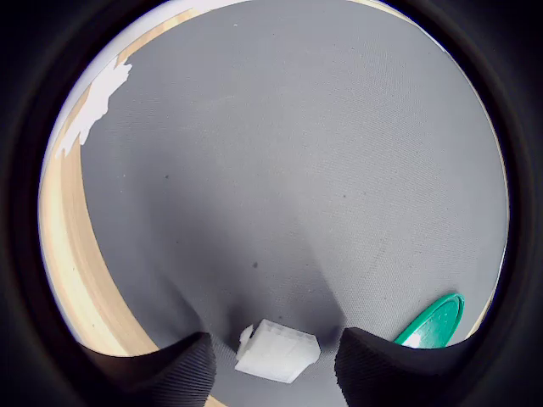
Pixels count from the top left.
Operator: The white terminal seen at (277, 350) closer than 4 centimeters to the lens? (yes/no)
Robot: No
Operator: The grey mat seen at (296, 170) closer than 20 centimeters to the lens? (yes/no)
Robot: Yes
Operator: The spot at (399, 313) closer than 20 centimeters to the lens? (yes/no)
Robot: Yes
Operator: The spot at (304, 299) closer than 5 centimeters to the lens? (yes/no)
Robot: No
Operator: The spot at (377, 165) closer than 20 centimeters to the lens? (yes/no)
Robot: Yes
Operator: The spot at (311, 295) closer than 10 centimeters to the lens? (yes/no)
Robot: Yes
